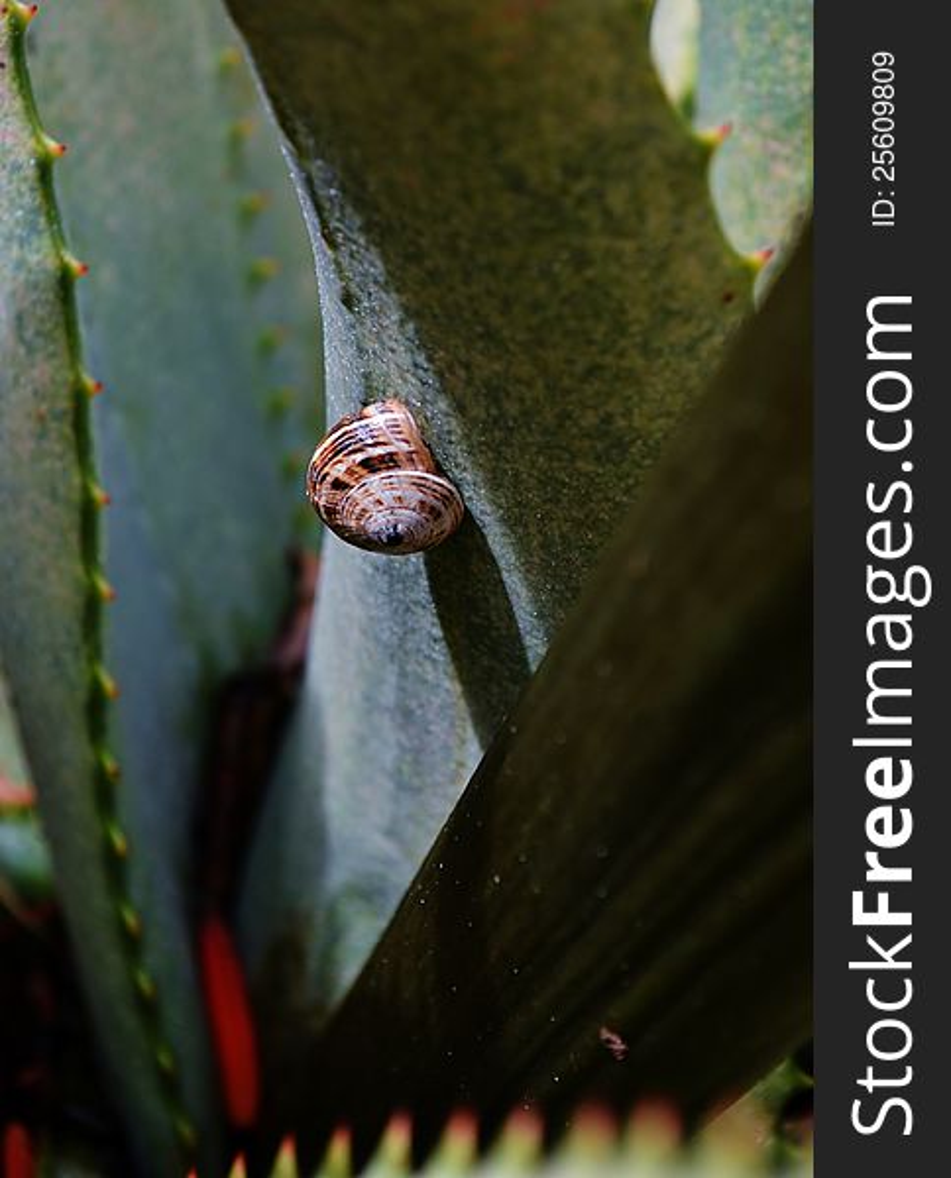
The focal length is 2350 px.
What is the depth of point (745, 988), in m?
0.23
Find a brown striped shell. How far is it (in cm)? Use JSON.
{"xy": [382, 483], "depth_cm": 26.8}
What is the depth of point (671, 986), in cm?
24.0
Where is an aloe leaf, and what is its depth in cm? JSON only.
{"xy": [627, 807], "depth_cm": 23.0}
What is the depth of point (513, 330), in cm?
24.9
